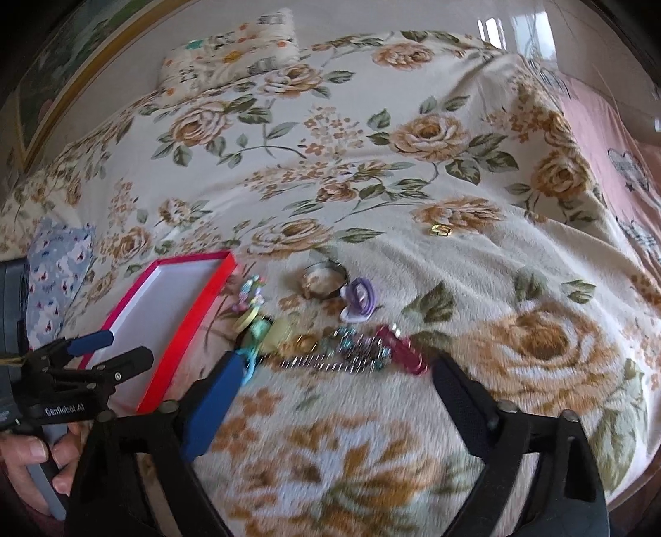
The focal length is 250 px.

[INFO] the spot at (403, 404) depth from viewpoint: 17.5 centimetres
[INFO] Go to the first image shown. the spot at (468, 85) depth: 42.8 centimetres
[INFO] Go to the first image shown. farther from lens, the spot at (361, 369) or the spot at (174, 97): the spot at (174, 97)
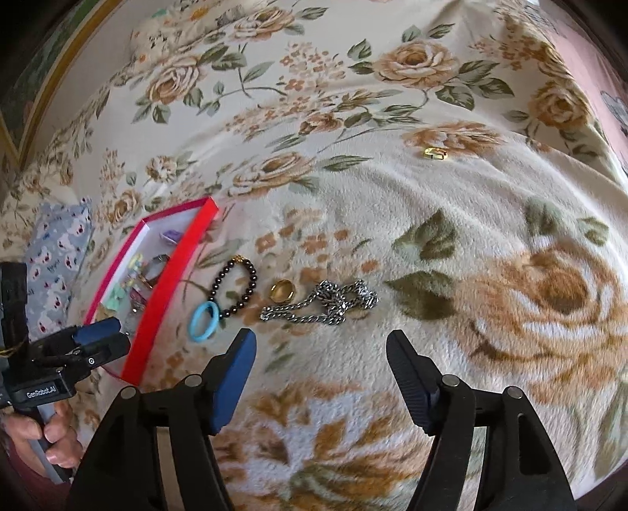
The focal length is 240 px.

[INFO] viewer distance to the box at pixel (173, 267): 26.7 centimetres
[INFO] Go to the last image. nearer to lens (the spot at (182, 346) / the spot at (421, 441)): the spot at (421, 441)
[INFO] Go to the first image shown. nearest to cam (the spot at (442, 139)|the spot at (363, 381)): the spot at (363, 381)
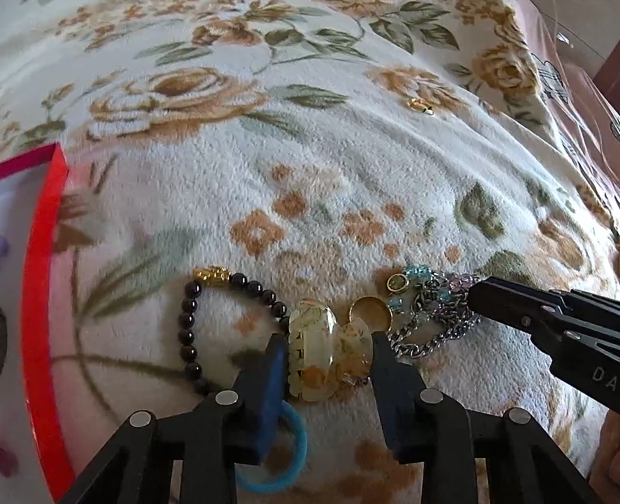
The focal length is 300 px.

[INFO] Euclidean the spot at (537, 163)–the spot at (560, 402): 30.0 centimetres
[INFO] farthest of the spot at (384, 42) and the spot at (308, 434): the spot at (384, 42)
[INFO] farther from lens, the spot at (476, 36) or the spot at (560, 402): the spot at (476, 36)
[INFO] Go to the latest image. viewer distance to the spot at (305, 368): 10.7 centimetres
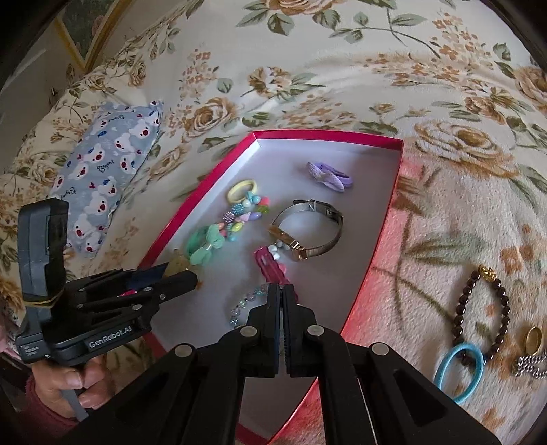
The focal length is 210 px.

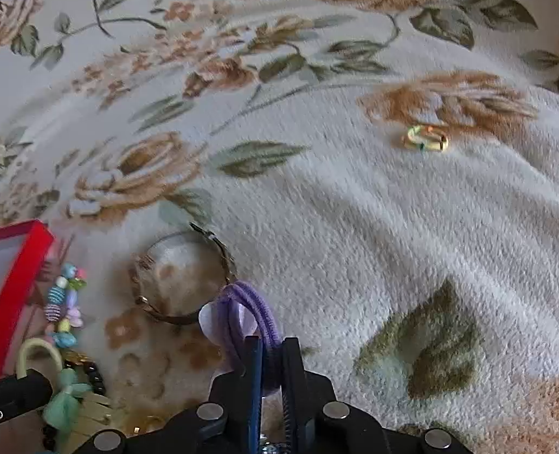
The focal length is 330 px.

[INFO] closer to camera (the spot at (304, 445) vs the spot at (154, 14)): the spot at (304, 445)
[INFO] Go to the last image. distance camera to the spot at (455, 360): 11.7 centimetres
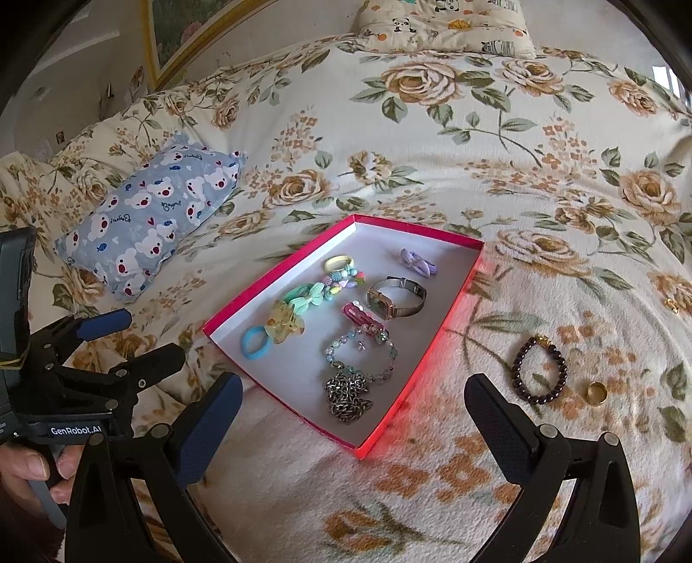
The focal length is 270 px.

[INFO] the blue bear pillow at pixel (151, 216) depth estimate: 49.8 centimetres
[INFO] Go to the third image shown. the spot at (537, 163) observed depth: 28.7 centimetres
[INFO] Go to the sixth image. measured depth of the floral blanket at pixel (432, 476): 14.0 centimetres
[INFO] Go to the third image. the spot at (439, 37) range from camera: 40.0 centimetres
